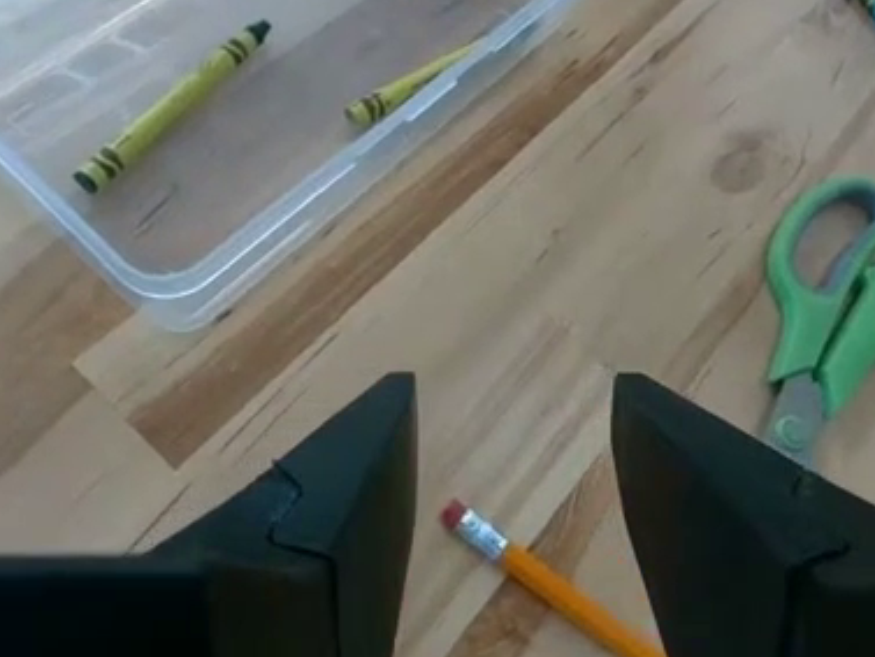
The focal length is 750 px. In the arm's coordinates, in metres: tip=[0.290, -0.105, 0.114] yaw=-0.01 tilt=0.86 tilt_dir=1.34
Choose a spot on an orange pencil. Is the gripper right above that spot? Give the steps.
Orange pencil: at (463, 521)
Spot straight below the gripper: (391, 541)
Offset right in the picture ≈ 0.020 m
Offset up in the picture ≈ 0.005 m
Picture right, in the arm's axes = (cos(yaw), sin(yaw)) = (cos(-0.01), sin(-0.01)) = (1.000, -0.010)
Picture up, in the arm's axes = (-sin(yaw), cos(yaw)) = (0.010, 1.000)
Move = offset right × picture right + offset up × picture up = 0.020 × (1.000, -0.010) + 0.005 × (0.010, 1.000) = (0.020, 0.005) m
New position = tip + move = (0.290, -0.105) + (0.020, 0.005) = (0.310, -0.100) m
Length of the move = √(0.020² + 0.005²) = 0.021 m
Lined up (within 0.02 m)? 0.021 ≥ 0.02, so no
